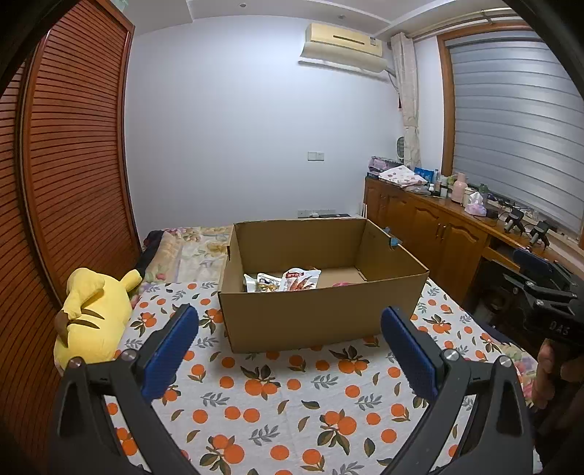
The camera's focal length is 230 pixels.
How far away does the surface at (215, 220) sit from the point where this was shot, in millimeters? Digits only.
2175
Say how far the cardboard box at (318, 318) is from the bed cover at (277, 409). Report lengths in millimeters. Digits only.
137
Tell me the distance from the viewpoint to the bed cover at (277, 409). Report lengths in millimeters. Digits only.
225
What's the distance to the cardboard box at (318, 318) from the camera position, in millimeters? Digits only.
291
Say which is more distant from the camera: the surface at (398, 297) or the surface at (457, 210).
surface at (457, 210)
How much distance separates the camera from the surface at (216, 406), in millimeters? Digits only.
221
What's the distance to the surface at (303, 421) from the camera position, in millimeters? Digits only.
209
